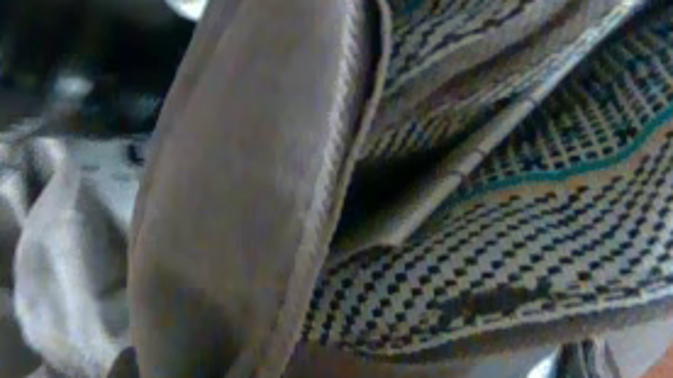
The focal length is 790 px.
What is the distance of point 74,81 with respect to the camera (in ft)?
0.561

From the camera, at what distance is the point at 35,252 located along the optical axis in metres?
0.296

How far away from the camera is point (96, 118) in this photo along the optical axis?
0.614ft

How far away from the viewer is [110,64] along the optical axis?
178 millimetres

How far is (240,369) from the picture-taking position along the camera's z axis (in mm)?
85

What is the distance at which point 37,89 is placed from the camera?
16.4 cm

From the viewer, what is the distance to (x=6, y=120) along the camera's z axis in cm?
16.8

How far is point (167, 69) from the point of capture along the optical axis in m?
0.194
